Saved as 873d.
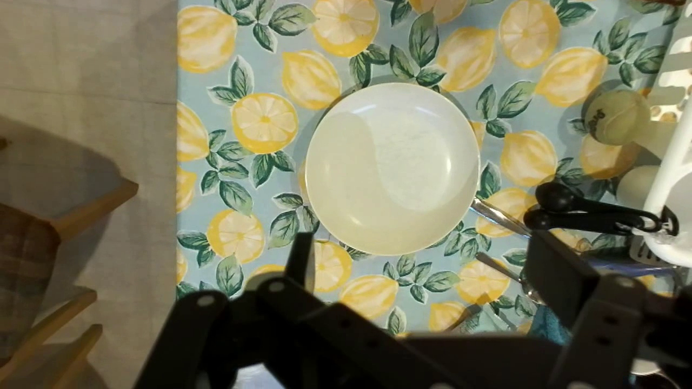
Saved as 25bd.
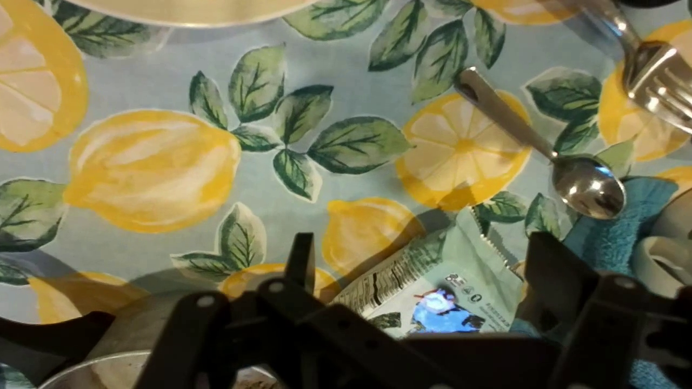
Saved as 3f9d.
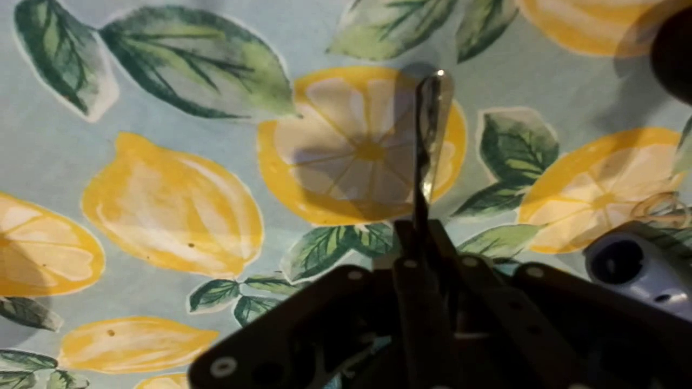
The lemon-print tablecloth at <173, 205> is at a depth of 15.3 cm.
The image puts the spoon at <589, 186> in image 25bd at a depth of 22.4 cm.
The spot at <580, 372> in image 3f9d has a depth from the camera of 7.3 cm.
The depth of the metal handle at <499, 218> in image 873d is 53.9 cm.
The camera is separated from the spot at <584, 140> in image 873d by 52.0 cm.
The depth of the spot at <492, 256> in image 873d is 56.0 cm.
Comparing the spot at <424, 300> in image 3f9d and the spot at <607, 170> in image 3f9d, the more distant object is the spot at <607, 170> in image 3f9d.
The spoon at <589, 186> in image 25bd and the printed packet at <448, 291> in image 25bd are 10.0 cm apart.
